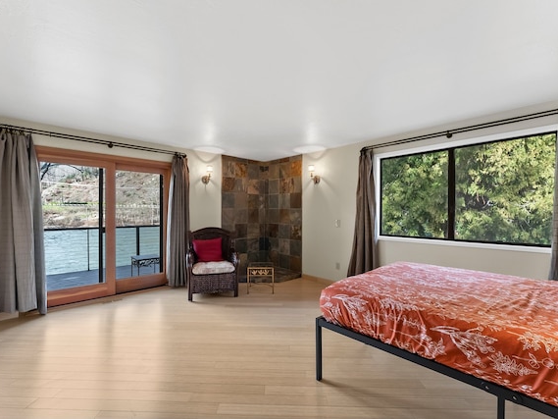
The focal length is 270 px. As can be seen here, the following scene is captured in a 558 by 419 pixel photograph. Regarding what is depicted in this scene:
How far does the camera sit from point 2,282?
9.50 feet

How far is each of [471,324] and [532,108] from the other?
275 centimetres

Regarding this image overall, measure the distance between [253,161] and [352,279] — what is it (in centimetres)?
393

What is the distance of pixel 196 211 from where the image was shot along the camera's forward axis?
4.82 meters

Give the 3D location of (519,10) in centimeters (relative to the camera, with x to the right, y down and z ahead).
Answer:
(133, -110, 154)

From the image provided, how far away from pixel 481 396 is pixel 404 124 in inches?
113

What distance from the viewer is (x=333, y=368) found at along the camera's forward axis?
2.24 m

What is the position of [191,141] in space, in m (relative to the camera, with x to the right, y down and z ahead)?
(-1.39, -1.07, 4.20)

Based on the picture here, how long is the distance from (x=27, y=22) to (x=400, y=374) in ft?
11.5

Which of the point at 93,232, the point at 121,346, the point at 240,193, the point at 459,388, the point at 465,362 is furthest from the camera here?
the point at 240,193

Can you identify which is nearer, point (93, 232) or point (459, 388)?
point (459, 388)

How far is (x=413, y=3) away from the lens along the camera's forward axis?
1.46 m

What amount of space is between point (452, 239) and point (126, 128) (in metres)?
4.57

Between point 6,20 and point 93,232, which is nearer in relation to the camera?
point 6,20

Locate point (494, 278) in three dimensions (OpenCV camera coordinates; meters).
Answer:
(1.87, 0.60, 2.42)

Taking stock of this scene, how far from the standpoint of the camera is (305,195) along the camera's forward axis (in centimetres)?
520

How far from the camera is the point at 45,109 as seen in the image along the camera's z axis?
9.27 feet

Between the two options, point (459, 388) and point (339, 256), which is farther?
point (339, 256)

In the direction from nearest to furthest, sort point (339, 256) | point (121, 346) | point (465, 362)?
1. point (465, 362)
2. point (121, 346)
3. point (339, 256)

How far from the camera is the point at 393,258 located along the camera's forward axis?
405 centimetres

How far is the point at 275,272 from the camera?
5317 millimetres

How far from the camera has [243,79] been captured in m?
2.25

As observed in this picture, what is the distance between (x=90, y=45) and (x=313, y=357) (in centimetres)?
292
